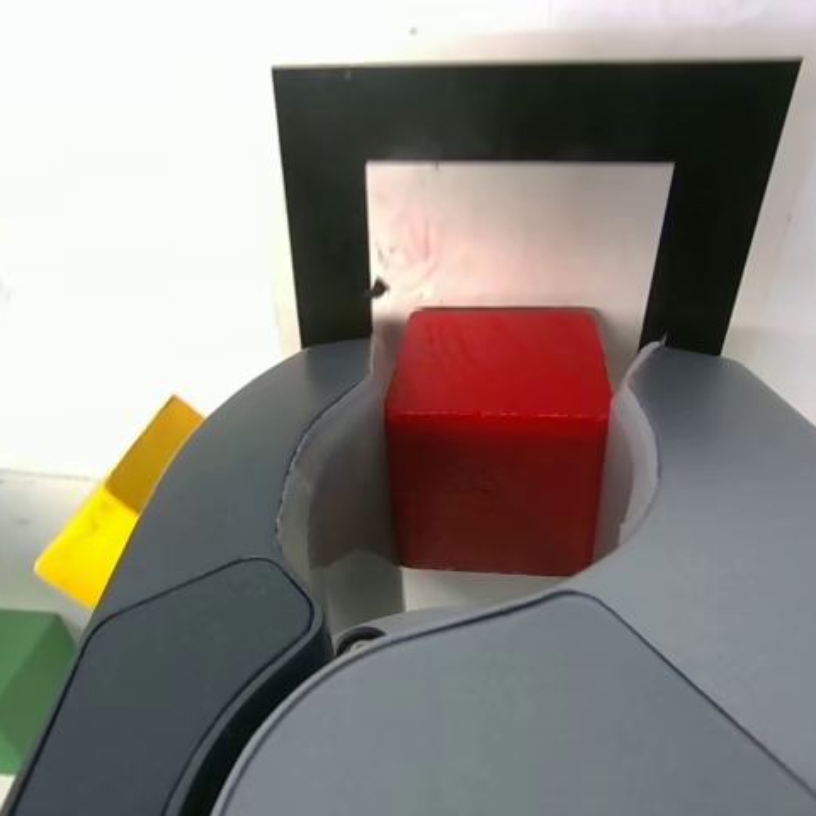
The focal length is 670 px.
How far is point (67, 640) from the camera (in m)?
0.244
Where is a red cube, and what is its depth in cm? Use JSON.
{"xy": [498, 395], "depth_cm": 11.7}
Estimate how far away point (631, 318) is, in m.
0.148
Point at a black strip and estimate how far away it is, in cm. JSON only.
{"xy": [709, 118], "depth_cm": 12.4}
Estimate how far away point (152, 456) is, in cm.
16.3
